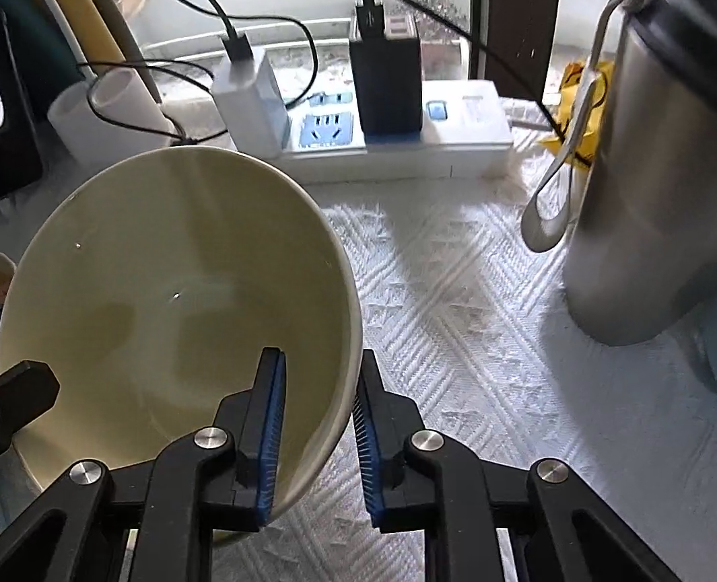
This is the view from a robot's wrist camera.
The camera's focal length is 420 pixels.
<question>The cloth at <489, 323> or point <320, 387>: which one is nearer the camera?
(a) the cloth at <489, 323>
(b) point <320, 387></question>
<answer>b</answer>
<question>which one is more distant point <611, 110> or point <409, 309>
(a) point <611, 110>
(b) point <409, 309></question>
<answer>b</answer>
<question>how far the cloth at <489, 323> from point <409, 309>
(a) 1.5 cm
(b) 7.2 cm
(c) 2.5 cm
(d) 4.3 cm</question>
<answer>d</answer>
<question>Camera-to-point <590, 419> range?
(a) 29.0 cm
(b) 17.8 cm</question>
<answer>b</answer>
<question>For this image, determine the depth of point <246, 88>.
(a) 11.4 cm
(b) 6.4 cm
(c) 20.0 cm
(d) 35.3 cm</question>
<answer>c</answer>
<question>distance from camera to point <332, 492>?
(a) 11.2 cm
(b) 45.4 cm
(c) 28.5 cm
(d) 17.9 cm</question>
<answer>d</answer>
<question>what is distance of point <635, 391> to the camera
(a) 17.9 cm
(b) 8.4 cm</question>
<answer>a</answer>
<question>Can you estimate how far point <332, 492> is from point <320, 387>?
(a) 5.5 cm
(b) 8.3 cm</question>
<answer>b</answer>
